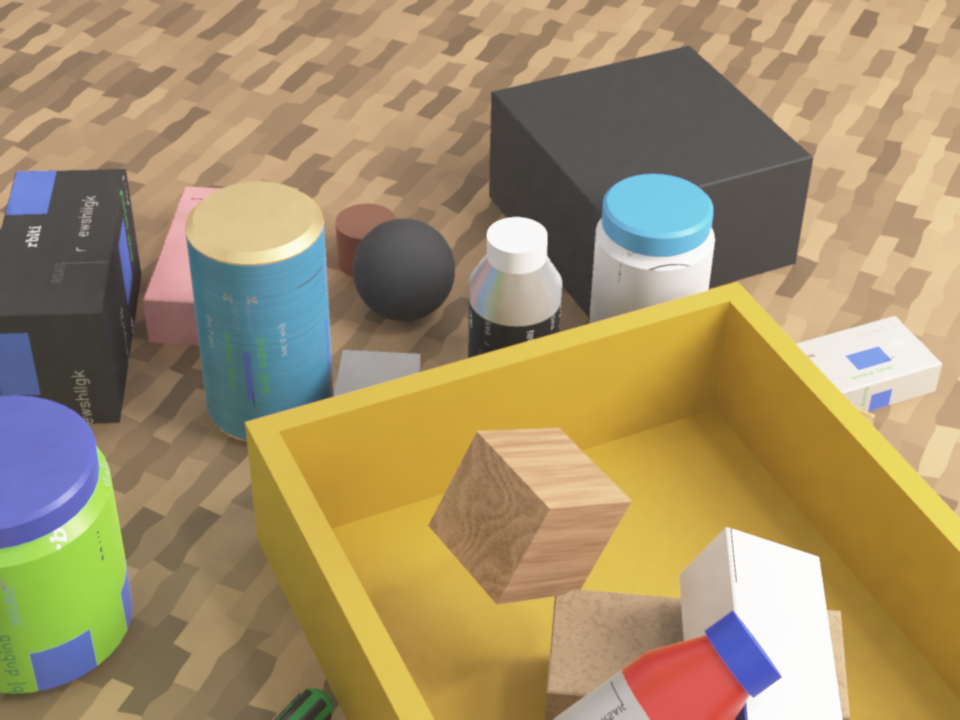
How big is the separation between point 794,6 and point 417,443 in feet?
1.896

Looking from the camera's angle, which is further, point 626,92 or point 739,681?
point 626,92

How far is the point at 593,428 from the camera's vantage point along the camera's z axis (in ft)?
2.773

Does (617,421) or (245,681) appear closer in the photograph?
(245,681)

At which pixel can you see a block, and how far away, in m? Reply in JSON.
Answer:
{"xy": [528, 514], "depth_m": 0.673}

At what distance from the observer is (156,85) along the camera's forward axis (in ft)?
3.685

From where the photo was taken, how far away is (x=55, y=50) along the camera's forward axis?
1.157 m

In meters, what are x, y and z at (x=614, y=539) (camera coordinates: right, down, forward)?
(0.065, 0.086, 0.805)

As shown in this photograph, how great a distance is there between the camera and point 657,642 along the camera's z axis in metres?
0.695

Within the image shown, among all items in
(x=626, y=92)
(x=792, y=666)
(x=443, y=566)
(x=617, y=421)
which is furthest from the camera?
(x=626, y=92)

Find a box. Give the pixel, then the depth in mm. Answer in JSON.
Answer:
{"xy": [875, 363], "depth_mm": 880}

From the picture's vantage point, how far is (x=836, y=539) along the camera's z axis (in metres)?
0.796

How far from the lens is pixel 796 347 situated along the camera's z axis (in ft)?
2.638

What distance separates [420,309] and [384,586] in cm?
18.6

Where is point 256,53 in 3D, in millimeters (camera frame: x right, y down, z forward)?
(-155, -212, 1157)

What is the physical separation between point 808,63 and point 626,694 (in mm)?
666

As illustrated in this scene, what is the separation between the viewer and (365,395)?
77.3cm

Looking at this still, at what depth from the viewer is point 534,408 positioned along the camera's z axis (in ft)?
2.682

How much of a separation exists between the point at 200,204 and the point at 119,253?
0.314 ft
